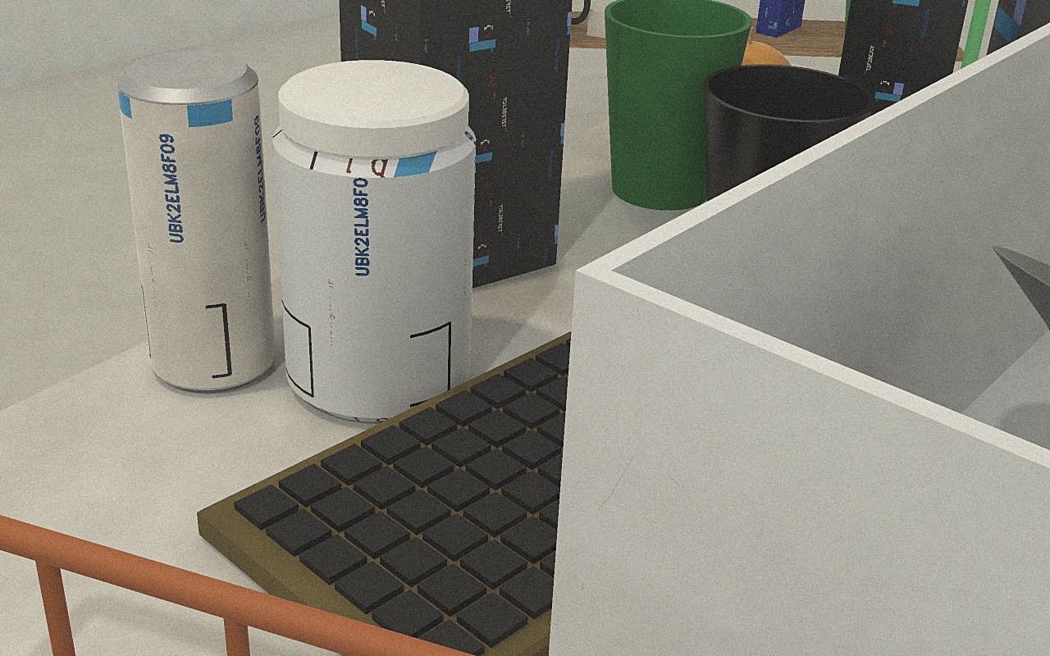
what is distance of the jar @ 375,235 to the camera
Answer in a sentence. Its depth is about 48.0 centimeters.
Tell me the distance between the jar @ 375,235 and the point at 928,527. Tell me briefly. Just about 27.9 centimeters.
Find the distance between the can @ 199,217 and the camera. Answer in a sentence. That's 49.8 centimeters.
Compare the cup @ 664,93 with the point at 677,310: which one is closer to the camera? Tell me briefly. The point at 677,310, by the look of it.
quick q: the point at 480,190 under 100 centimeters from the cam? Write 1 for yes and 0 for no. 1
The point at 870,564 is how far from the camera? Tell me briefly. About 25.9 centimeters from the camera.
